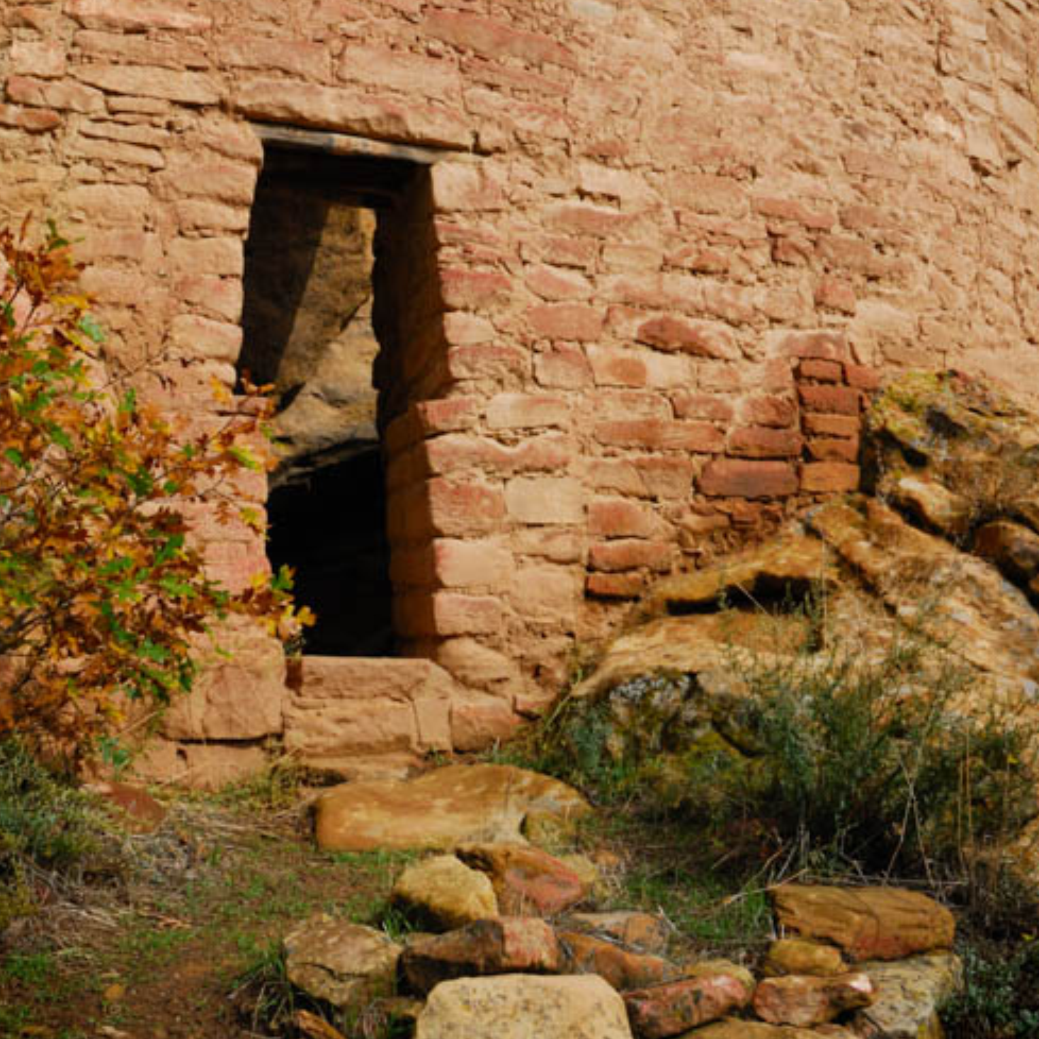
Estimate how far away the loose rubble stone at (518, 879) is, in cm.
256.1
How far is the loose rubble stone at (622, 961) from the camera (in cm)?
220.7
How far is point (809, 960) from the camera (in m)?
2.279
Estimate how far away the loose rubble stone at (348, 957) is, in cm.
215.2
